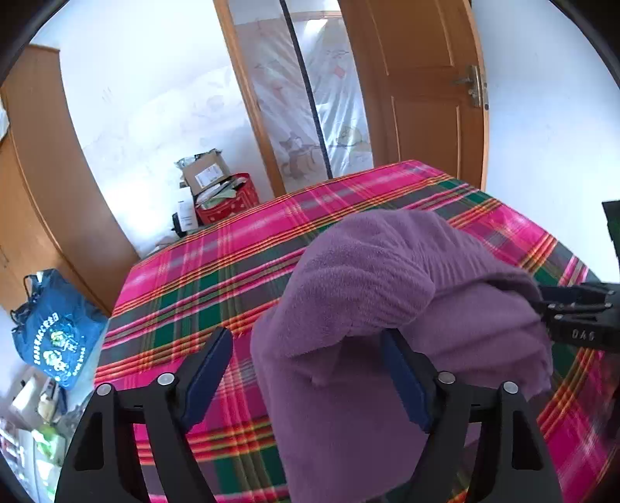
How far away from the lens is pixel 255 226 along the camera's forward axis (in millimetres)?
441

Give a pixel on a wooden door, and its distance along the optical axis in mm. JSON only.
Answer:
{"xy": [419, 89], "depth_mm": 862}

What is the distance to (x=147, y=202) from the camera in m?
1.10

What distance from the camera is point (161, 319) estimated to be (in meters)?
0.30

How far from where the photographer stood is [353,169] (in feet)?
5.73

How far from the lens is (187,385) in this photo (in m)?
0.07

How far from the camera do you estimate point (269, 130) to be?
53.75 inches

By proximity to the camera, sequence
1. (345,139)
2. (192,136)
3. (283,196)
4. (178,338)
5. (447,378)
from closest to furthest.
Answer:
(447,378) < (178,338) < (283,196) < (192,136) < (345,139)

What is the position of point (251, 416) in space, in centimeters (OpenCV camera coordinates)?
(-5.3, 13.7, 18.4)

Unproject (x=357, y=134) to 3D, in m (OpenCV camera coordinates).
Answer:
(0.364, -0.993, 1.592)

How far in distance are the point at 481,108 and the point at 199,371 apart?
3.577 feet

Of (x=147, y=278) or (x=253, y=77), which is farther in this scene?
(x=253, y=77)

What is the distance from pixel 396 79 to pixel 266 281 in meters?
1.36

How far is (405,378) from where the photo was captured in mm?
81

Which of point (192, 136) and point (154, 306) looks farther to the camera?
point (192, 136)

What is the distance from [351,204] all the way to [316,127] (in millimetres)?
1349

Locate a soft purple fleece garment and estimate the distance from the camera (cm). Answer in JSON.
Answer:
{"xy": [388, 310], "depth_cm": 10.5}

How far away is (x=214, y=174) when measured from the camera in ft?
3.45

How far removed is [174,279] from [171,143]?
40.26 inches

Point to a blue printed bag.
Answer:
(58, 329)
